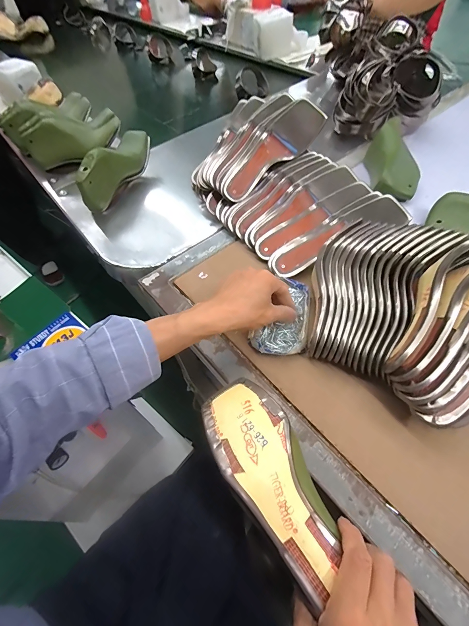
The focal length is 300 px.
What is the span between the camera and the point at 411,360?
332 mm

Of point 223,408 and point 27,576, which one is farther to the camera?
point 27,576

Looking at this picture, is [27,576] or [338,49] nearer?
[27,576]

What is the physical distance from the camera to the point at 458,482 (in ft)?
1.065

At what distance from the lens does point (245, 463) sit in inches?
10.16

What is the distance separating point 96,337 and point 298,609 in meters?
0.292

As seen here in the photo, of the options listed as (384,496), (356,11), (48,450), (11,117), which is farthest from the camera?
(356,11)

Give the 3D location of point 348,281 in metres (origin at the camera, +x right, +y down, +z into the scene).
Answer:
(0.158, -0.043, 0.418)

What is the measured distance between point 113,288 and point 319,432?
1317mm

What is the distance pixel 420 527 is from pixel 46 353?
40.4 cm

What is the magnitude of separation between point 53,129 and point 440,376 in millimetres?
905

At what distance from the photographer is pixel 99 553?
1.478ft

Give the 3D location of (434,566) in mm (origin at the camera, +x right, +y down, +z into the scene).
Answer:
(187, 237, 281)

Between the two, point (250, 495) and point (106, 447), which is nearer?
point (250, 495)

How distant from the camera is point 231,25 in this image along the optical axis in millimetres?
1178

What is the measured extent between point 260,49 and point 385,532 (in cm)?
143.2

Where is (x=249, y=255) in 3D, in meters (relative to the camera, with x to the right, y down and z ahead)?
(0.027, -0.103, 0.535)

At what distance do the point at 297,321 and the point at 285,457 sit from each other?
208 mm

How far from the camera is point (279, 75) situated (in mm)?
1177

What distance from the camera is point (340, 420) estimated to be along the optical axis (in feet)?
1.184

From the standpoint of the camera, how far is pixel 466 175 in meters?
0.659

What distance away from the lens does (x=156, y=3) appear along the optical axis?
144.6cm

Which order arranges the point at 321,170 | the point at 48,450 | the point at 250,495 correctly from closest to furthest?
1. the point at 250,495
2. the point at 48,450
3. the point at 321,170
